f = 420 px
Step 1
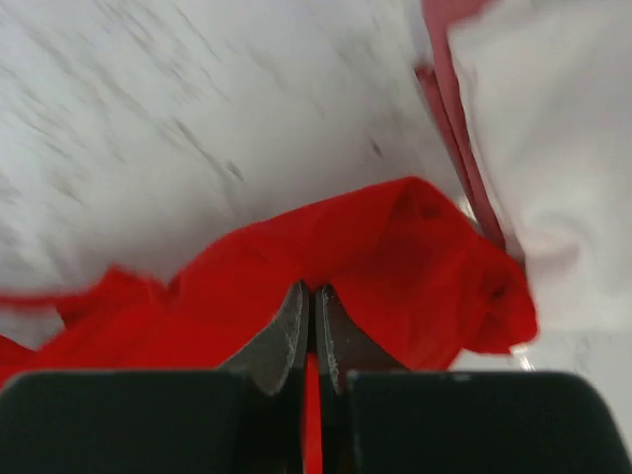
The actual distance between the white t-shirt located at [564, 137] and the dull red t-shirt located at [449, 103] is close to 7 centimetres.
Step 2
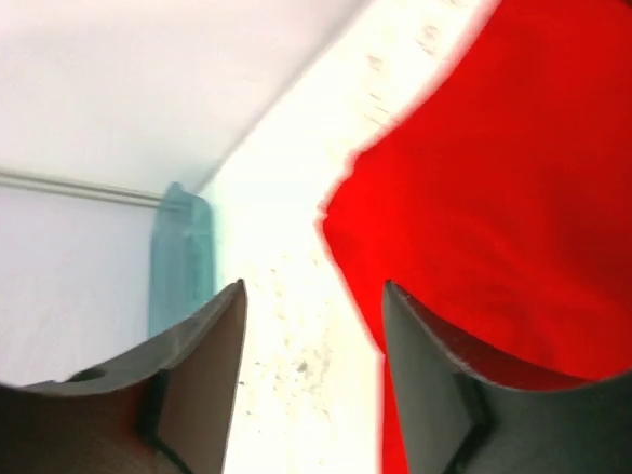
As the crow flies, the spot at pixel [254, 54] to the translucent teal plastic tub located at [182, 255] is 56 centimetres.
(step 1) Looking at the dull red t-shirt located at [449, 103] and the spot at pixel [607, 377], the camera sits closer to the dull red t-shirt located at [449, 103].
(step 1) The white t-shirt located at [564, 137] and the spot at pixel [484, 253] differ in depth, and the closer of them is the white t-shirt located at [564, 137].
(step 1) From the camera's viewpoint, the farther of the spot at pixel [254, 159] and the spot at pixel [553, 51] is the spot at pixel [254, 159].
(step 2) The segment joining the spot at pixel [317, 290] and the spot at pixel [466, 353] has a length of 43 centimetres.
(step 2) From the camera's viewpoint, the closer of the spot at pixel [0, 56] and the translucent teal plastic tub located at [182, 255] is the spot at pixel [0, 56].
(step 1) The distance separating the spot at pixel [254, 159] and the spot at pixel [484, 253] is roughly 21 centimetres.
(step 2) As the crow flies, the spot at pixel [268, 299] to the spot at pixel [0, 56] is 48 centimetres.
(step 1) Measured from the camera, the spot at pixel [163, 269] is 42 centimetres away.
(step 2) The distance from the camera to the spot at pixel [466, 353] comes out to 8 centimetres.
